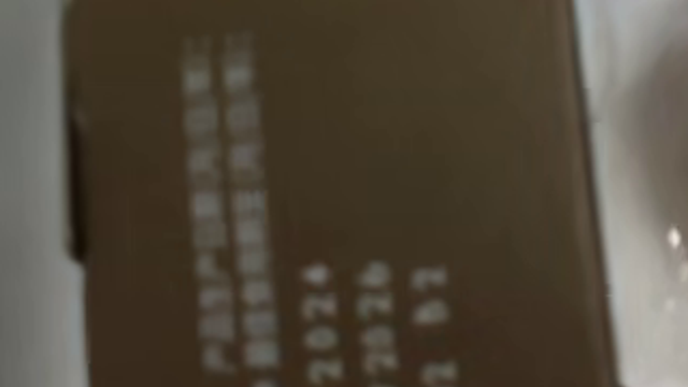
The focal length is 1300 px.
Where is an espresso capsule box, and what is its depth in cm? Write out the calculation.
Pixel: (321, 145)
Opposite edges: (68, 129), (583, 115)
Span in pixels = √((583 - 68)² + (129 - 115)²) = 515 px
Actual span ≈ 3.1 cm
Distance from the camera = focal length · actual span / span in pixels = 1300 · 3.1 / 515 = 7.8 cm
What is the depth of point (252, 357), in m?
0.08
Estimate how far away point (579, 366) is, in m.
0.08
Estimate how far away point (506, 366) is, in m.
0.08
